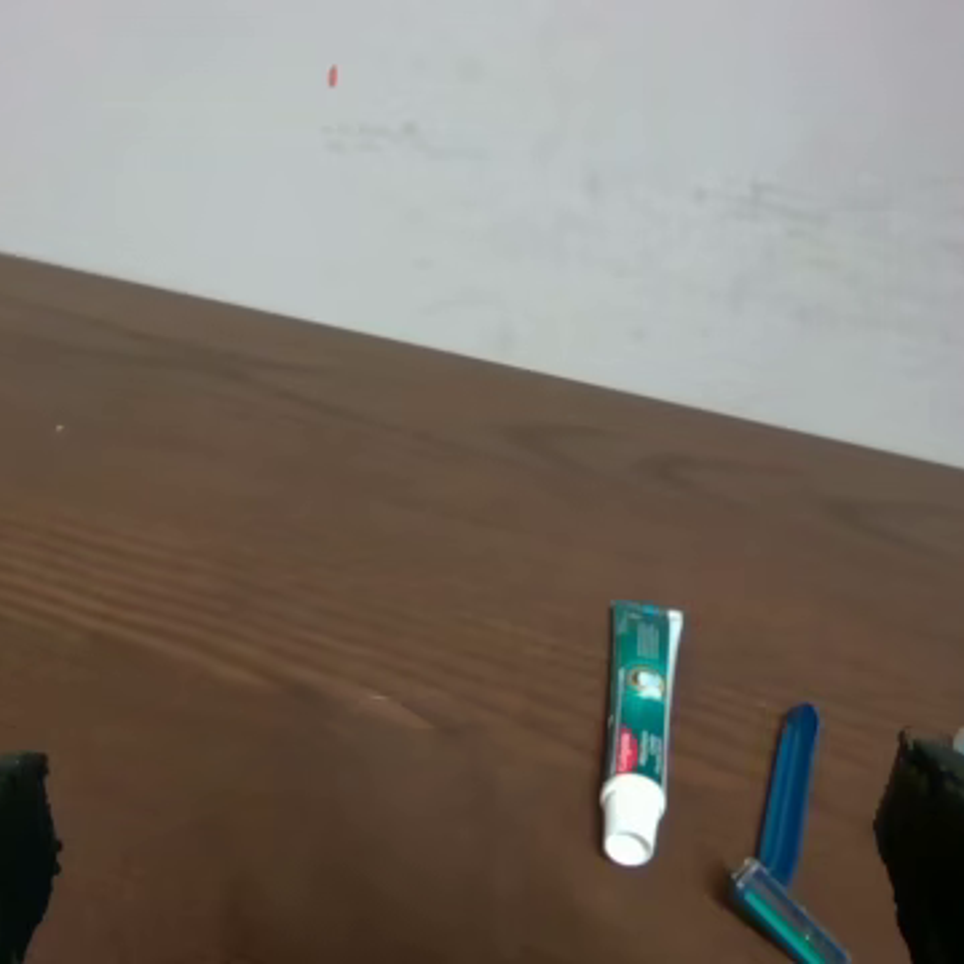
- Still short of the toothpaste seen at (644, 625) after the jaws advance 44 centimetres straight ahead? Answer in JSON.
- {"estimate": false}
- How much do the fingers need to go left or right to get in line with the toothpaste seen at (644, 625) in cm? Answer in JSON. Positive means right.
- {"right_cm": 8.2}
